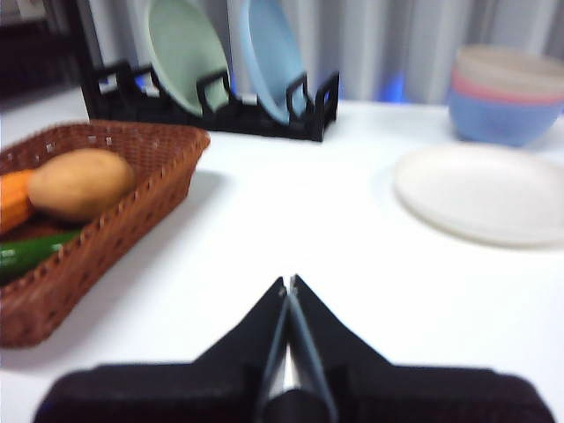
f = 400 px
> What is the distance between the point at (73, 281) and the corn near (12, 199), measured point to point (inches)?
4.5
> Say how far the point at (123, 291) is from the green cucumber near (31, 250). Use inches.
2.8
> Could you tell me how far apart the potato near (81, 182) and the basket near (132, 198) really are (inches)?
2.2
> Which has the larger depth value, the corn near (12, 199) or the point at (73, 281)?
corn near (12, 199)
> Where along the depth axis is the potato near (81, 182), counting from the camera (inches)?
13.0
